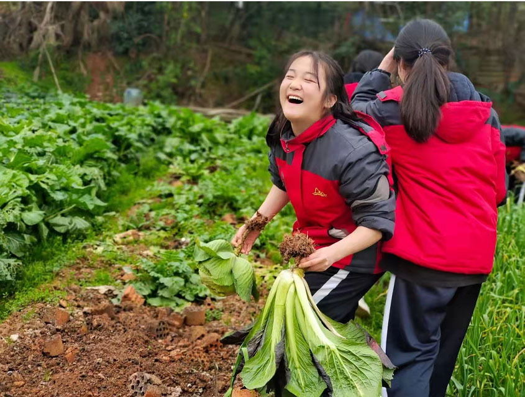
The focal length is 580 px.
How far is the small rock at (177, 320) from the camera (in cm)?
342.0
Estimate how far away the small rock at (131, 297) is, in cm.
360.0
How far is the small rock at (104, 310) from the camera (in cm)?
335.0
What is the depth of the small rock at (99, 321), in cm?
324.8
